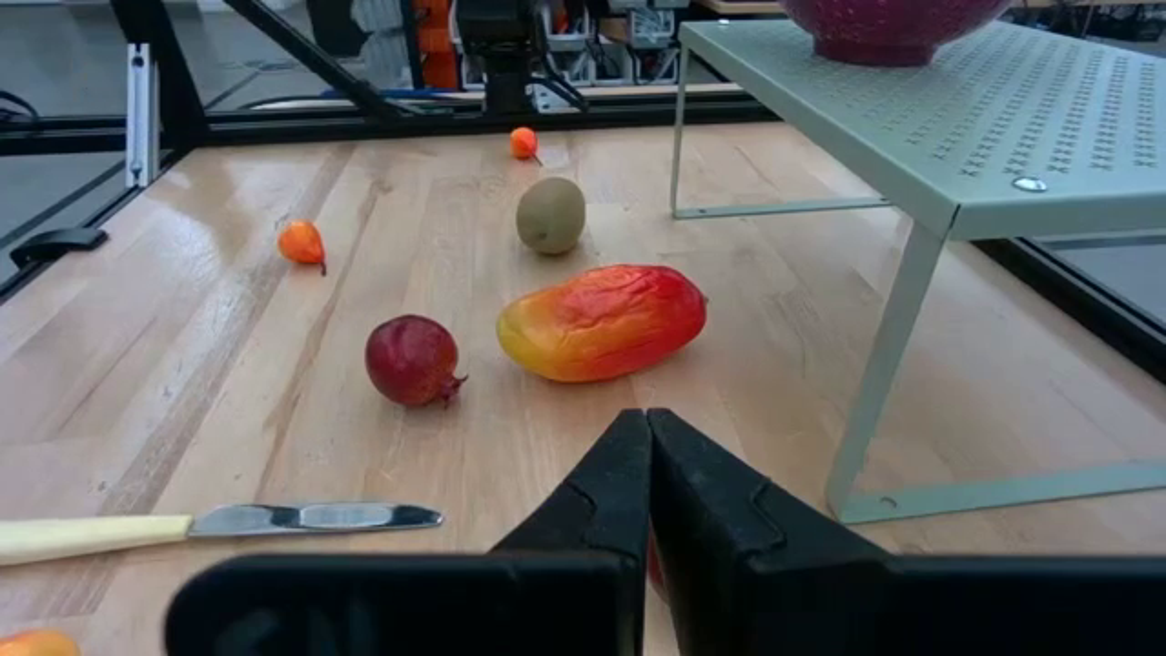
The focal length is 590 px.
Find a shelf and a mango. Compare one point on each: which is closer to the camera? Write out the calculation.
Shelf: pixel (948, 110), depth ≈ 25.0 cm
Mango: pixel (602, 323), depth ≈ 31.9 cm
Depths: 25.0 < 31.9
Answer: shelf
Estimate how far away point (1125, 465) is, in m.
0.288
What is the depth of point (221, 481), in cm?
28.4
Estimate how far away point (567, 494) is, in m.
0.070
